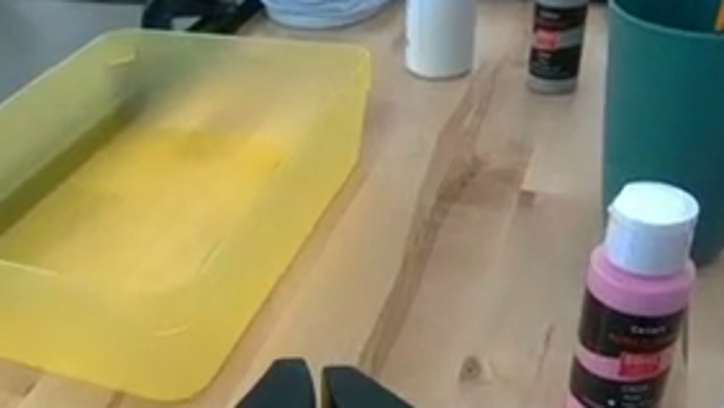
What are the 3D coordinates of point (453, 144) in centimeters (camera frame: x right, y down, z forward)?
(5.4, -3.6, 53.4)

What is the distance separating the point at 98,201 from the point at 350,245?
0.512 feet

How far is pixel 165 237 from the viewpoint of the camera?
0.45 m

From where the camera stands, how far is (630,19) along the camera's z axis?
366 millimetres

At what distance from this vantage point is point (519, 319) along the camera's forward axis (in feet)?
1.30

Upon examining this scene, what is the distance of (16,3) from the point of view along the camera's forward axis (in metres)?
2.98

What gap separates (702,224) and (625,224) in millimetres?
154

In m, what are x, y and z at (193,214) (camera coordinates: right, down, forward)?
(-0.098, 0.006, 0.473)

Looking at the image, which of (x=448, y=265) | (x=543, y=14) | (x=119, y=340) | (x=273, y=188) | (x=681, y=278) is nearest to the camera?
(x=681, y=278)

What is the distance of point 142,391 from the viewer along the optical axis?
1.144 feet

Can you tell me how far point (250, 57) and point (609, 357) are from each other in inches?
11.69

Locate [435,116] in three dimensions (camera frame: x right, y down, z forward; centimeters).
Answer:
(4.6, -5.7, 56.6)

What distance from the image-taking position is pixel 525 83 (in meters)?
0.60

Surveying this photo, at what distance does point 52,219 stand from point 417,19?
11.82 inches

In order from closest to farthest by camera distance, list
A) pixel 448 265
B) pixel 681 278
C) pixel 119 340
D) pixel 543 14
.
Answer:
pixel 681 278
pixel 119 340
pixel 448 265
pixel 543 14

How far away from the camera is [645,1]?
403mm

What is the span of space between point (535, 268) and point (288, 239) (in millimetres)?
123

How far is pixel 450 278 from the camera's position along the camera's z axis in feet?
1.39

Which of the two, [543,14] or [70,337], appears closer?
[70,337]

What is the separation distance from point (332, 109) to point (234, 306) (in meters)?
0.12

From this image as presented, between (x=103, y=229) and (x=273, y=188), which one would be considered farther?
(x=103, y=229)

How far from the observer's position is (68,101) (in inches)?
19.74
